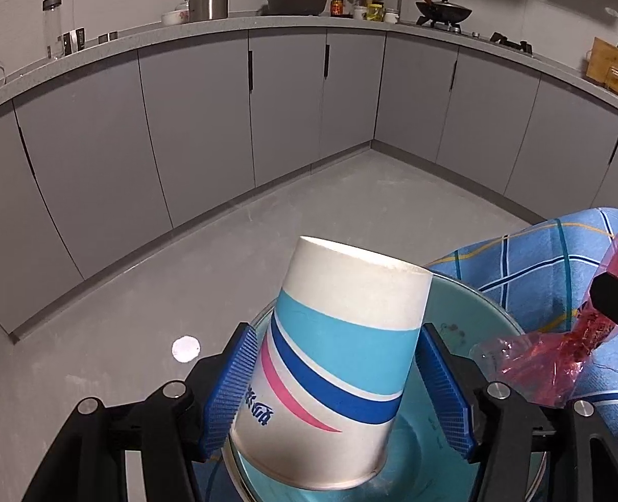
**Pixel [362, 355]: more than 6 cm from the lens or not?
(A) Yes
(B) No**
A

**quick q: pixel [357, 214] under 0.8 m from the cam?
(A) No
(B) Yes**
A

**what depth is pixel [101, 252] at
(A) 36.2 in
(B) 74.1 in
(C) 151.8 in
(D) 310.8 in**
A

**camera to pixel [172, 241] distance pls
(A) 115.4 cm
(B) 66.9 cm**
A

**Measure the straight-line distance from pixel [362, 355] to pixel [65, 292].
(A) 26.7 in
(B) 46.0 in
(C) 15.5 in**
B

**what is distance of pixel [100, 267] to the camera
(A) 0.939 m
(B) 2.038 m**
A

